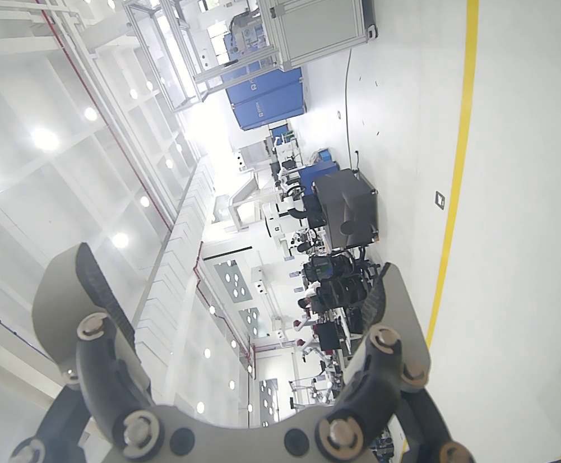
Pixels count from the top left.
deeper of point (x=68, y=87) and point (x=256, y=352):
point (x=256, y=352)
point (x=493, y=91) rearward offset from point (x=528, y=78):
18 cm
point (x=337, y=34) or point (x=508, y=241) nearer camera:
point (x=508, y=241)
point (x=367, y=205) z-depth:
320 cm
